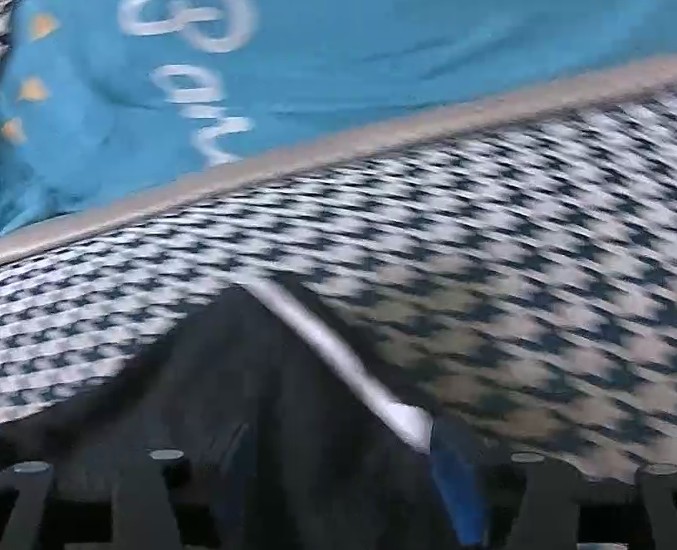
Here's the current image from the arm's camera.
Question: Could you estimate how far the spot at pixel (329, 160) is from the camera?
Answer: 36.3 cm

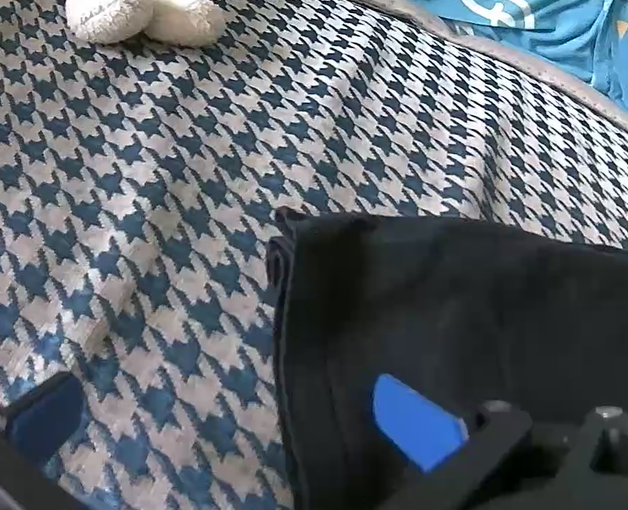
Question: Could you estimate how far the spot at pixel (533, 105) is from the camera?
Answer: 38.7 cm

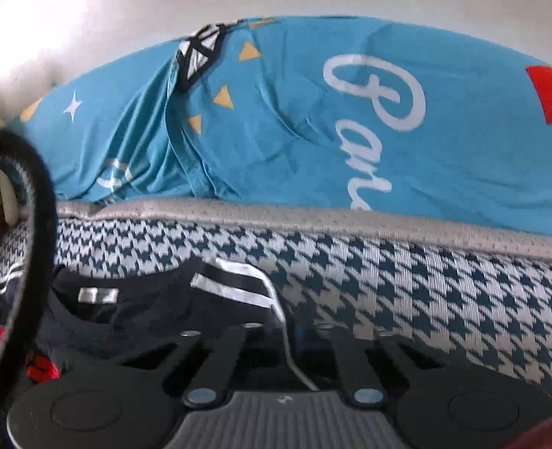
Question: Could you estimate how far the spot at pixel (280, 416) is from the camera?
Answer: 4.7 cm

